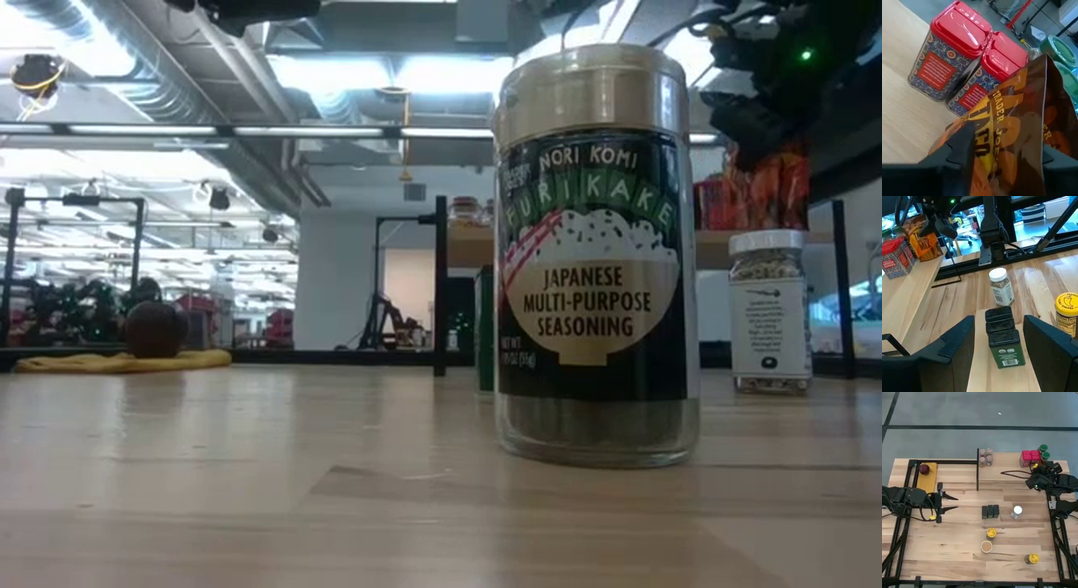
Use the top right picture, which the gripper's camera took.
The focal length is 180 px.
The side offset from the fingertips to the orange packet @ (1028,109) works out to 1.3 centimetres to the right.
